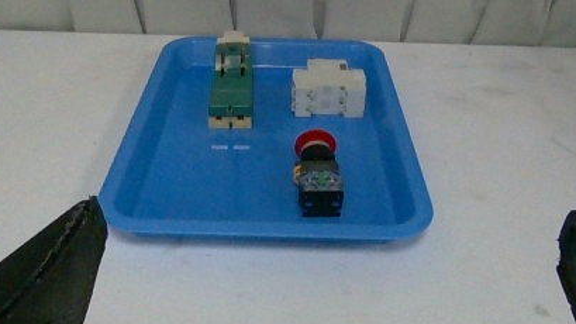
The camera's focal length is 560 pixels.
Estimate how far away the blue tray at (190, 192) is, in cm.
50.7
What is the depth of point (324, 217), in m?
0.465
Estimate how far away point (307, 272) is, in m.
0.421
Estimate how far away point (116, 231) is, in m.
0.452
